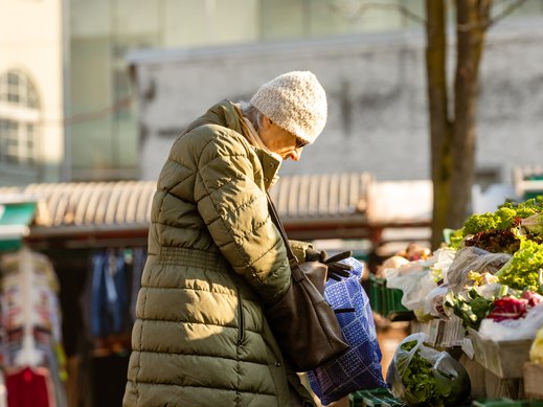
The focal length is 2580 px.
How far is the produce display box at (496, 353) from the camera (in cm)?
755.1
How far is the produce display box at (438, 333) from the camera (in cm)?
1029.7
